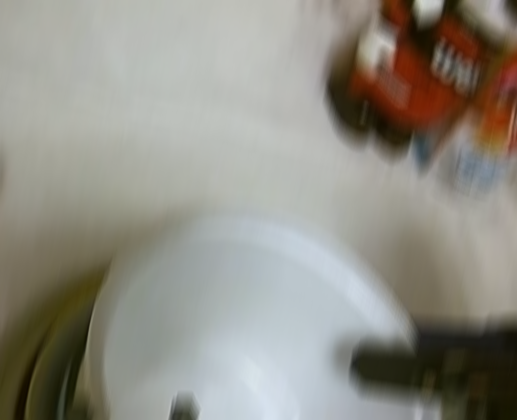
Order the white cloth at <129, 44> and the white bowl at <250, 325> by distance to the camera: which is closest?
white bowl
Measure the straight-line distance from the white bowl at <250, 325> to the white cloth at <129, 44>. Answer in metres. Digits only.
0.260
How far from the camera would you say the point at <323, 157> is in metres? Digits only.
0.469
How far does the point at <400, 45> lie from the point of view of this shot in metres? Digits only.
0.439
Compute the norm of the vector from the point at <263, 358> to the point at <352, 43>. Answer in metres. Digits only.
0.415
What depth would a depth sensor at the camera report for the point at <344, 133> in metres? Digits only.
0.509
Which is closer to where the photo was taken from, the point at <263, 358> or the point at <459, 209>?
point at <263, 358>
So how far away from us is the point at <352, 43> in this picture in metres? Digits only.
0.533
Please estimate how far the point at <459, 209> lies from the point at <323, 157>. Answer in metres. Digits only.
0.180
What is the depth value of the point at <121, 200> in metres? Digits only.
0.335
